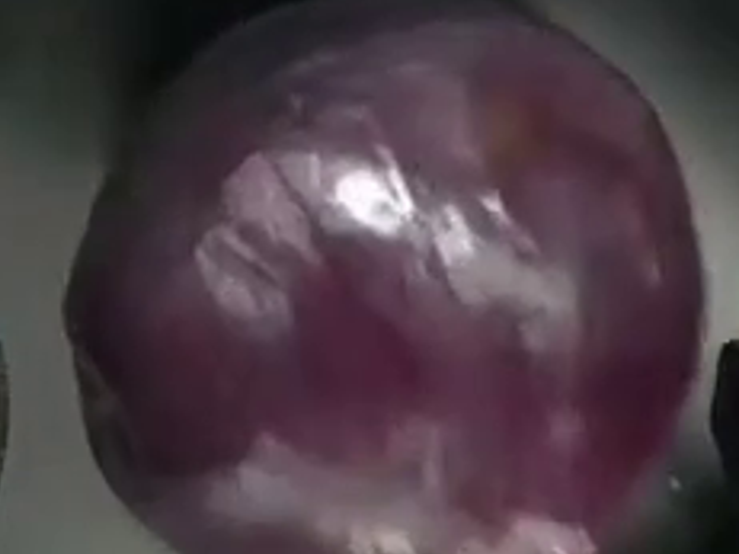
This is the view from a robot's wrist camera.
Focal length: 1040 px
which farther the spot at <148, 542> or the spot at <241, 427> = The spot at <148, 542>
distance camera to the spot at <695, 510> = 18 cm
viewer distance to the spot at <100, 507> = 17 cm
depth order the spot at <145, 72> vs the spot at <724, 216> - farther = The spot at <724, 216>
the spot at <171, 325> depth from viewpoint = 9 cm
